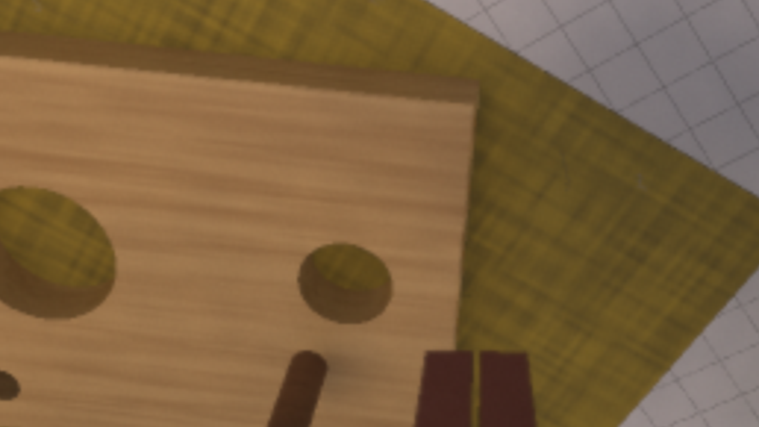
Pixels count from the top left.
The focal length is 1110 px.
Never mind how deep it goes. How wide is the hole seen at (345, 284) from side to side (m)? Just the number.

0.02

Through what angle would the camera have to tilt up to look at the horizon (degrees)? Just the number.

58

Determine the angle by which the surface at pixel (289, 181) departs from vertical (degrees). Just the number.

90

